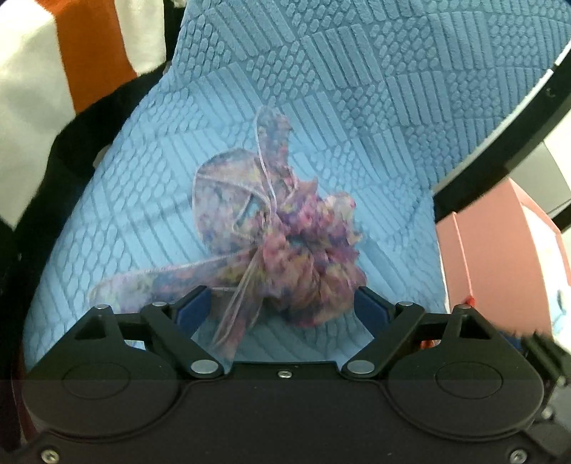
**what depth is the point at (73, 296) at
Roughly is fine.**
Maybe 5 inches.

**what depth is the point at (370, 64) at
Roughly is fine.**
Maybe 8 inches.

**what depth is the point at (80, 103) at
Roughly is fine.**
Maybe 6 inches.

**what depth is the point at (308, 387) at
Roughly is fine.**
Maybe 2 inches.

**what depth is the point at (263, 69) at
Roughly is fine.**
Maybe 9 inches.

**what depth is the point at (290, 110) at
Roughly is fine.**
Maybe 10 inches.

